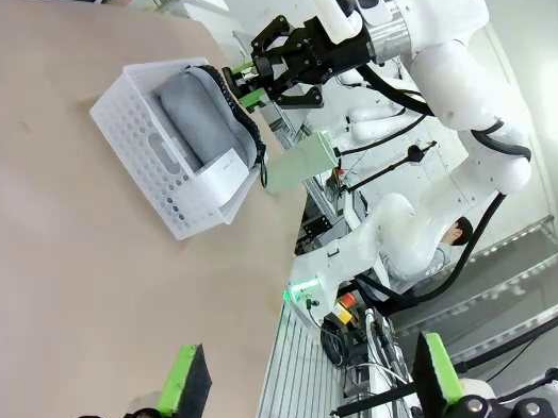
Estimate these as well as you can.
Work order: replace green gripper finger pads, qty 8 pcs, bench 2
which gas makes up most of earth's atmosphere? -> Nitrogen
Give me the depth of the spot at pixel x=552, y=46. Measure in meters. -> 2.216 m
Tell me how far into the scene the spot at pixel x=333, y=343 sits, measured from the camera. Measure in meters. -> 1.106 m
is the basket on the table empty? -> No, it has items in it
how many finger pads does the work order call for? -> 8 pcs
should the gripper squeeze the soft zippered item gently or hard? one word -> Gently
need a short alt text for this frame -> A white robot arm reaches toward a plastic basket on a tan table.
